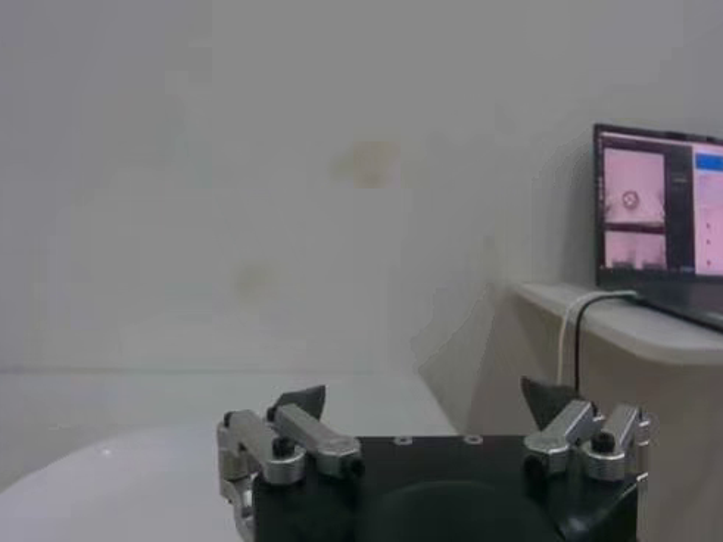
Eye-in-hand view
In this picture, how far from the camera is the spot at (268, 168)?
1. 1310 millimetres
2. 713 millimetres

2. 713 millimetres

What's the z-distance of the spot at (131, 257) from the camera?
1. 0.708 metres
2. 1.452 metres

1. 0.708 metres

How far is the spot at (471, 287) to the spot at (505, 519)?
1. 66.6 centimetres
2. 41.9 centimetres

1. 66.6 centimetres

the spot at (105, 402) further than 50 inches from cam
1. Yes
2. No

2. No

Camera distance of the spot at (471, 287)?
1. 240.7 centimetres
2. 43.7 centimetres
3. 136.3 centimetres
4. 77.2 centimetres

4. 77.2 centimetres

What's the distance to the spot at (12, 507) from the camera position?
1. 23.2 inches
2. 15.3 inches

2. 15.3 inches

